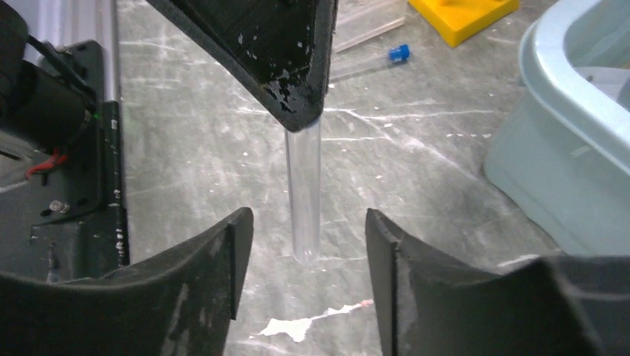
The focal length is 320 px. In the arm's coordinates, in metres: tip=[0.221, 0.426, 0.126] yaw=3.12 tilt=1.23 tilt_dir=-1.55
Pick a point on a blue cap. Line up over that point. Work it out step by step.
Blue cap: at (399, 53)
Spot straight below the gripper: (331, 250)
Gap right in the image ≈ 0.066 m
Gap up in the image ≈ 0.175 m
Image right, in the arm's axes = (cos(yaw), sin(yaw)) = (cos(3.12), sin(3.12)) = (-1.000, 0.022)
Image up, in the arm's axes = (-sin(yaw), cos(yaw)) = (-0.022, -1.000)
Move = gap right × image right + gap up × image up = 0.066 × (-1.000, 0.022) + 0.175 × (-0.022, -1.000) = (-0.070, -0.174) m
Target = tip + move = (0.221, 0.426) + (-0.070, -0.174) = (0.151, 0.252) m
Length of the move = √((-0.070)² + (-0.174)²) = 0.188 m
Lined up before the move (within 0.02 m)? 0.188 ≥ 0.02, so no
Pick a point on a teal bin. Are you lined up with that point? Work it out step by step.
Teal bin: at (556, 163)
Spot straight below the gripper: (331, 250)
Gap right in the image ≈ 0.127 m
Gap up in the image ≈ 0.031 m
Image right, in the arm's axes = (cos(yaw), sin(yaw)) = (cos(3.12), sin(3.12)) = (-1.000, 0.022)
Image up, in the arm's axes = (-sin(yaw), cos(yaw)) = (-0.022, -1.000)
Move = gap right × image right + gap up × image up = 0.127 × (-1.000, 0.022) + 0.031 × (-0.022, -1.000) = (-0.128, -0.028) m
Target = tip + move = (0.221, 0.426) + (-0.128, -0.028) = (0.093, 0.398) m
Length of the move = √((-0.128)² + (-0.028)²) = 0.131 m
Lined up (within 0.02 m)? 0.131 ≥ 0.02, so no
